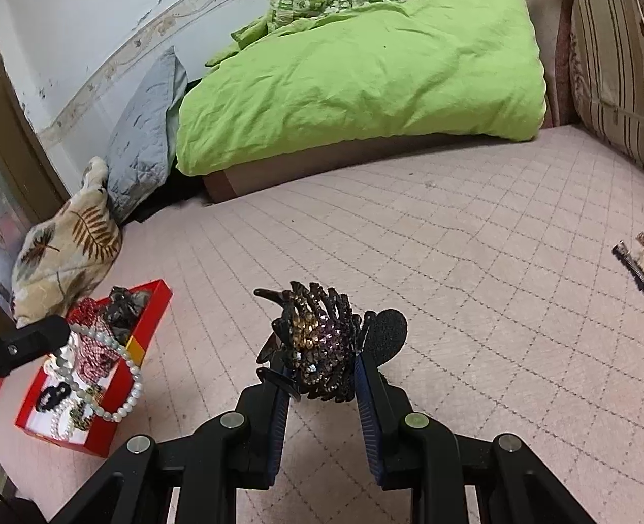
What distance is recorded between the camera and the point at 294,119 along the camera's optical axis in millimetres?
486

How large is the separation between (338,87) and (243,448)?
1.631ft

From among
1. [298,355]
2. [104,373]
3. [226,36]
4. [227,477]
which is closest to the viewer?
[227,477]

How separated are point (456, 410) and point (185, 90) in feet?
2.921

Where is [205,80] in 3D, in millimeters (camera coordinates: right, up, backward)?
(-237, 378, -532)

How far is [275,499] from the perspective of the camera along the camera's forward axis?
0.163m

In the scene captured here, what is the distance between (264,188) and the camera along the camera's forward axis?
661 millimetres

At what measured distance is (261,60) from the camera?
0.498 metres

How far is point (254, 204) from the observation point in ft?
1.880

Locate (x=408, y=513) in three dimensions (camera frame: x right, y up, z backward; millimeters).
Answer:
(51, -145, -132)

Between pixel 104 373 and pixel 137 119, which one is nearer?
pixel 104 373

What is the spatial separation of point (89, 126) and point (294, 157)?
3.328ft

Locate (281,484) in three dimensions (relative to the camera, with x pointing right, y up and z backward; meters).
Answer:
(-0.027, -0.150, -0.171)

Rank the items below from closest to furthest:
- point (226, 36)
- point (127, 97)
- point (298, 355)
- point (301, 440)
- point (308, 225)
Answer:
point (298, 355), point (301, 440), point (308, 225), point (226, 36), point (127, 97)

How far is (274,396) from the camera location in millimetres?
88

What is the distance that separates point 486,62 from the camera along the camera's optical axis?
362mm

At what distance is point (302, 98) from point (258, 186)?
244 millimetres

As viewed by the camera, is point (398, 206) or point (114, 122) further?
point (114, 122)

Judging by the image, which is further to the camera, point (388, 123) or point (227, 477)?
point (388, 123)

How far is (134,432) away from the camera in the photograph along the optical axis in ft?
0.780

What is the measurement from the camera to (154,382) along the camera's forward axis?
29.1cm

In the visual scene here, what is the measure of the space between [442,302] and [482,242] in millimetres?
88

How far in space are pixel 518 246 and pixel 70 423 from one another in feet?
1.823
